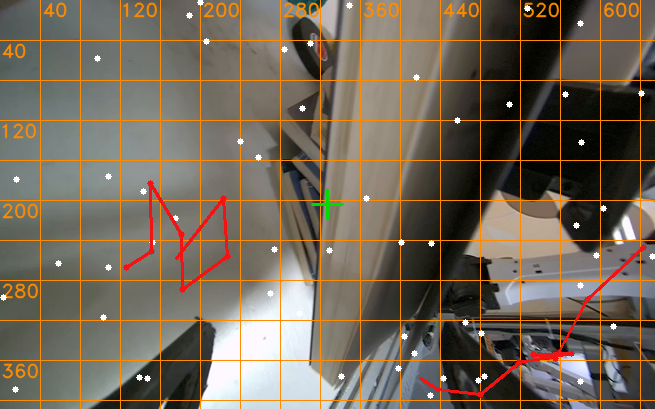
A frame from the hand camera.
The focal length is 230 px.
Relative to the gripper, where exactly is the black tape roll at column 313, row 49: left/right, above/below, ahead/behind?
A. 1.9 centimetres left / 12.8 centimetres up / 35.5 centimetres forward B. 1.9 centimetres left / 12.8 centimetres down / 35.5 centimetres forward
A
